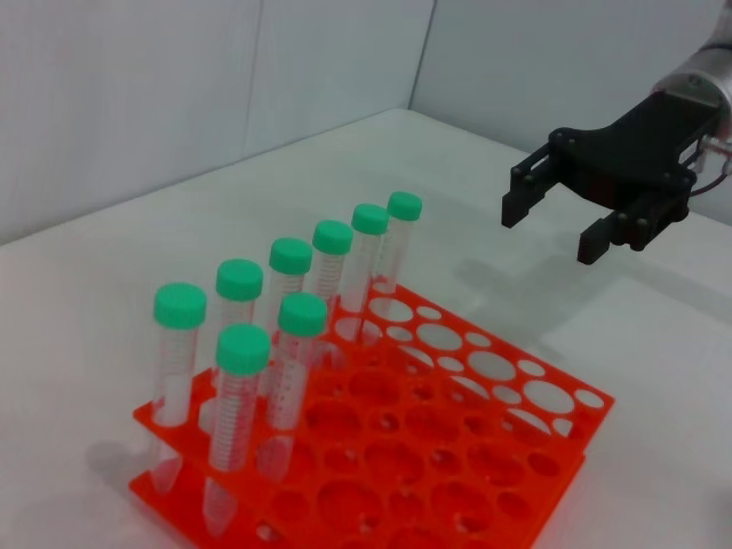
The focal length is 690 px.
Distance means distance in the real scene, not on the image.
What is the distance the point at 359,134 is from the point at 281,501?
660 mm

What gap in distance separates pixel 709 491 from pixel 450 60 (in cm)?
71.4

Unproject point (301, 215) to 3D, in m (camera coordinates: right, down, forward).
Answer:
(-0.052, -0.058, 0.642)

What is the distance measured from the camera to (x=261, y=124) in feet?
2.391

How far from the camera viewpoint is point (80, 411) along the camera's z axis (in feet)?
1.210

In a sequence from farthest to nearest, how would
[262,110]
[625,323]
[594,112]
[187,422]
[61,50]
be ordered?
[594,112]
[262,110]
[625,323]
[61,50]
[187,422]

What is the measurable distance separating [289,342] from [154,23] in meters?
0.362

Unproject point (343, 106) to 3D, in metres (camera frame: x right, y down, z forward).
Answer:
(-0.018, -0.213, 0.868)

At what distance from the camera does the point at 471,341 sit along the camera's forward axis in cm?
45.6

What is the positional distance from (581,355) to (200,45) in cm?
40.4

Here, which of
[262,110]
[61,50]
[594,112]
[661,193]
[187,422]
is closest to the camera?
[187,422]

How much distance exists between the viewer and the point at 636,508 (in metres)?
0.397

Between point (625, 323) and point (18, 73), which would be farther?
point (625, 323)

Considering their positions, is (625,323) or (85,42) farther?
(625,323)

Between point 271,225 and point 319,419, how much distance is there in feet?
0.972

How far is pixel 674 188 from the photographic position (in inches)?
15.94

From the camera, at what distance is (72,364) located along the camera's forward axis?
1.311ft

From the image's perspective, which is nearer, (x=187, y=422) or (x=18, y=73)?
(x=187, y=422)

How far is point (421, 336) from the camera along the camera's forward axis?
0.464 m

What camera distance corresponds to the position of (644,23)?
84.7 cm

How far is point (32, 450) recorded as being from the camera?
1.115 ft

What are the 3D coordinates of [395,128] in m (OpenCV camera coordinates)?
(0.050, -0.202, 0.940)

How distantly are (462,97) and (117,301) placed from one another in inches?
26.47
